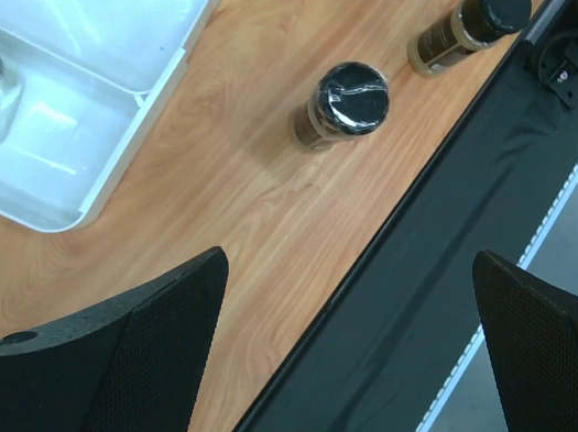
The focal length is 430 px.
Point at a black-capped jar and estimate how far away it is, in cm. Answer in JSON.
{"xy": [494, 11], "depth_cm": 27.2}
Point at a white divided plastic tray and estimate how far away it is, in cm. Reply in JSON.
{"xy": [98, 30], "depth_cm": 28.4}
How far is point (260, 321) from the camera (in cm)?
31.9
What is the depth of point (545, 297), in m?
0.10
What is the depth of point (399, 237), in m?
0.36
